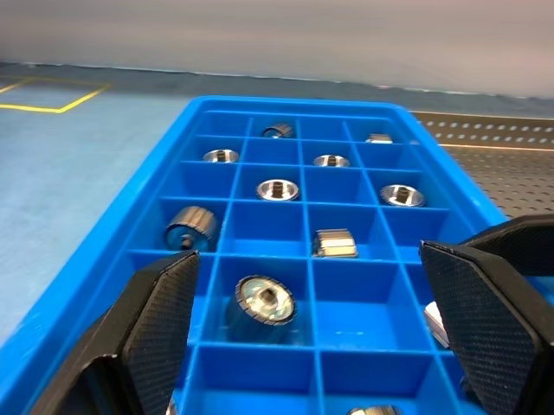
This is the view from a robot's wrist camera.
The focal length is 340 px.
Q1. How far is the surface at (503, 105) located from the surface at (353, 249)?
[A] 0.55 m [B] 1.08 m
A1. [A] 0.55 m

Q2. Please report how much more distance separates the camera from the surface at (78, 197) than from the surface at (207, 233).
[A] 0.15 m [B] 0.09 m
A2. [B] 0.09 m

Q3. depth from camera for the surface at (353, 249)
[A] 0.40 m [B] 0.20 m [C] 1.56 m [D] 0.79 m
A3. [B] 0.20 m

Q4. Quick one: the surface at (299, 167) or the surface at (19, 181), which is farther out from the camera?
[A] the surface at (299, 167) [B] the surface at (19, 181)
A4. [B] the surface at (19, 181)

Q5. Depth estimate for the surface at (42, 389), please.
[A] 0.18 m [B] 0.12 m
A5. [B] 0.12 m

Q6. Depth estimate for the surface at (503, 105), please.
[A] 1.08 m [B] 0.17 m [C] 0.58 m [D] 0.32 m
A6. [C] 0.58 m

Q7. Next, the distance between the surface at (78, 197) and the surface at (42, 389).
[A] 0.22 m [B] 0.34 m
A7. [A] 0.22 m

